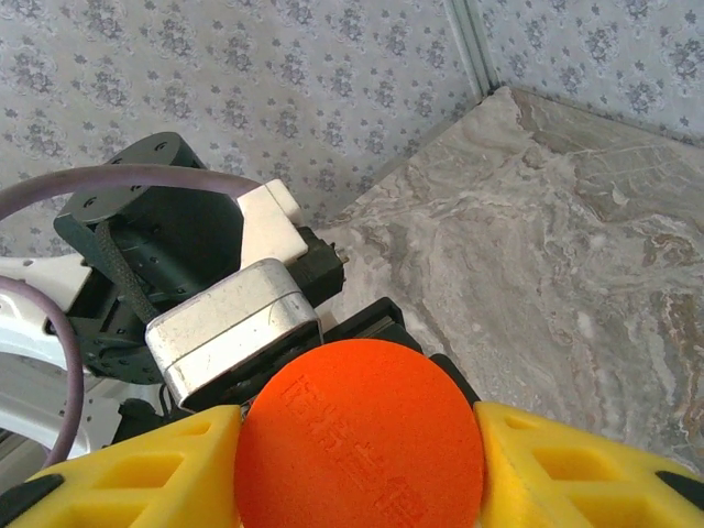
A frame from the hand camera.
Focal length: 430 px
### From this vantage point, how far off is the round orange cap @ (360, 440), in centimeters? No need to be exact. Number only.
8

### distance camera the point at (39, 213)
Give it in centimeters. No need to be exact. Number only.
61

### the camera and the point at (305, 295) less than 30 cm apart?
yes

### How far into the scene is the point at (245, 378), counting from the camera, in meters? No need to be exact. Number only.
0.11

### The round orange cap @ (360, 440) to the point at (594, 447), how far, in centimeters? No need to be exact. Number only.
4

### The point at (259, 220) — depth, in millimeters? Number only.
136

